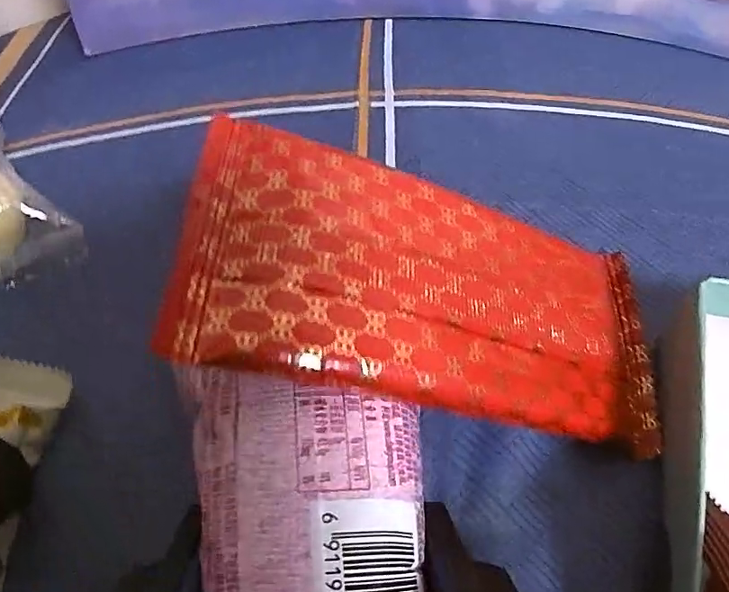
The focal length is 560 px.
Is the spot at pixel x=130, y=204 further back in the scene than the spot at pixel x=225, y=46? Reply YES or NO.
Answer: NO.
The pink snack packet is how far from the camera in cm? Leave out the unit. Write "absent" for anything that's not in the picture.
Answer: 8.6
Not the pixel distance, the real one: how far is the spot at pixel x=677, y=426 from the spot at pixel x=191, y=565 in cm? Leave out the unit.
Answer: 10.9
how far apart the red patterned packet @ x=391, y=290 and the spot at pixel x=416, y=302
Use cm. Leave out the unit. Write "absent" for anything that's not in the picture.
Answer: 0.5
